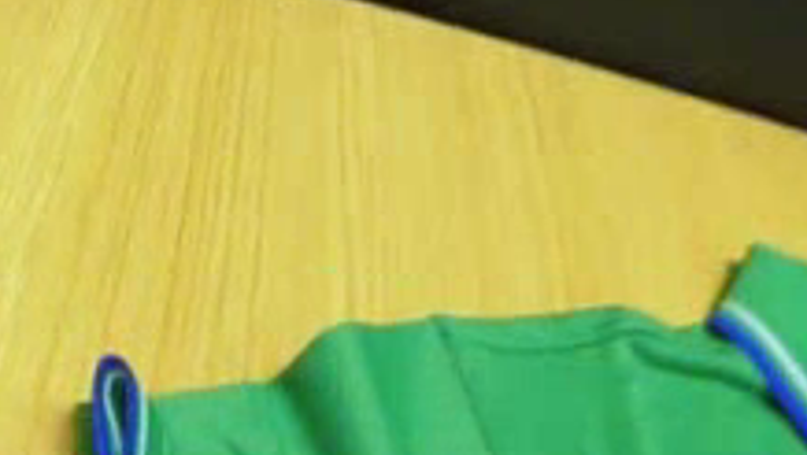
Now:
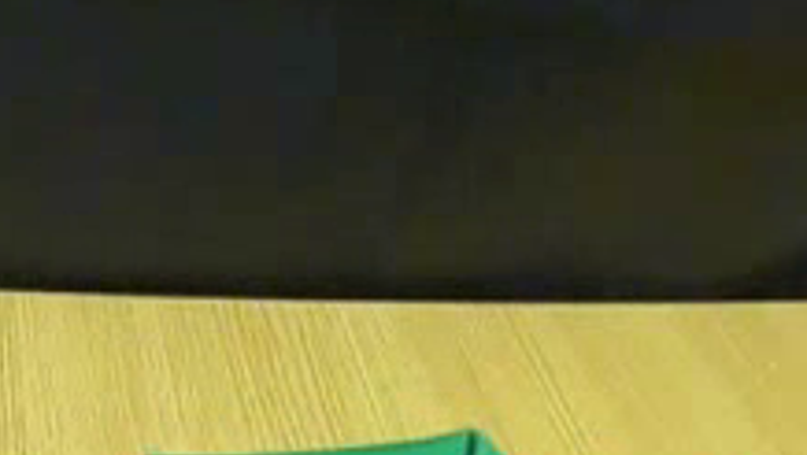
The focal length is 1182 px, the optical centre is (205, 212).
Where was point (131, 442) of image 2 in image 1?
[715, 232]
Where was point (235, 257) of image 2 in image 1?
[804, 81]
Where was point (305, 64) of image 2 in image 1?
out of view
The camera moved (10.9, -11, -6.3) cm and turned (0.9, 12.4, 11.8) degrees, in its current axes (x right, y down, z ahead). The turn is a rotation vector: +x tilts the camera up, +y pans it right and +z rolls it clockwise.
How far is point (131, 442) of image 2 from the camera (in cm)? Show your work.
Match in image 1: (715, 232)
Lens distortion: too large to triangulate
Depth ≈ 43.6 cm
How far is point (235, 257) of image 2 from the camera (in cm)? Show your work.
Match in image 1: (804, 81)
Lens distortion: too large to triangulate
Depth ≈ 51.7 cm
